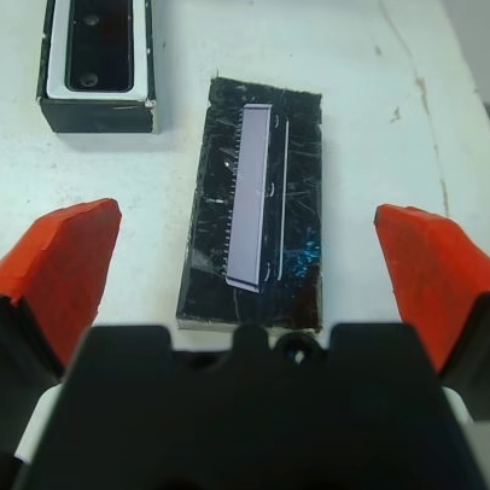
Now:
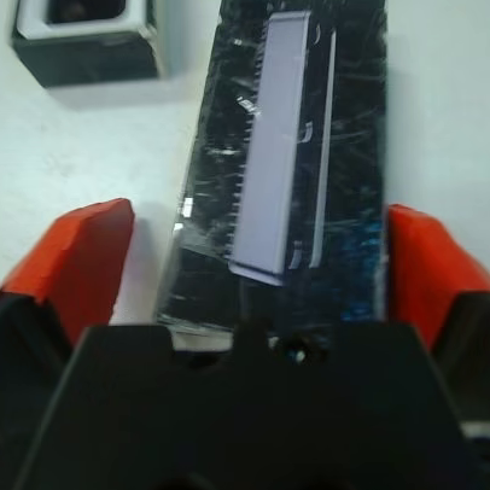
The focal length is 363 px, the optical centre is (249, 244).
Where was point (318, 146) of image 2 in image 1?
[279, 199]
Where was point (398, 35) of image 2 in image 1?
[327, 116]
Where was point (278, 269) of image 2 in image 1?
[257, 281]
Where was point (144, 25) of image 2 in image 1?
[147, 98]
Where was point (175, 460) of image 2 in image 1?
on the gripper
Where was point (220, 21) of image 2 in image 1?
[209, 104]
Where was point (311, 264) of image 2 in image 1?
[278, 278]
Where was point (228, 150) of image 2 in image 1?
[220, 199]
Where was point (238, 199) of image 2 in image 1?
[228, 234]
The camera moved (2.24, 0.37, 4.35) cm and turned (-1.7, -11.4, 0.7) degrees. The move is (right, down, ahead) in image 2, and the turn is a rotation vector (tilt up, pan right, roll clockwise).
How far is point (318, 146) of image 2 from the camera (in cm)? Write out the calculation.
Match in image 1: (279, 199)
Lens distortion: small
Corrected for the turn = (279, 199) rotated by (1.7, 11.4, -0.7) degrees = (354, 185)
Shift in y = 185 − 146 = 39 px
Pixels from centre = 185 − 244 = -59 px
Depth = (focal length × move down − pixels from centre × move ahead) / shift = (363 × 0.37 − (-59) × 4.35) / 39 = (134.31 − (-256.65)) / 39 = 390.96 / 39 = 10.0 cm
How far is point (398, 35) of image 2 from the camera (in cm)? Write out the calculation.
Match in image 1: (327, 116)
Lens distortion: small
Corrected for the turn = (327, 116) rotated by (1.7, 11.4, -0.7) degrees = (407, 93)
Shift in y = 93 − 35 = 58 px
Pixels from centre = 93 − 244 = -151 px
Depth = (focal length × move down − pixels from centre × move ahead) / shift = (363 × 0.37 − (-151) × 4.35) / 58 = (134.31 − (-656.85)) / 58 = 791.16 / 58 = 13.6 cm
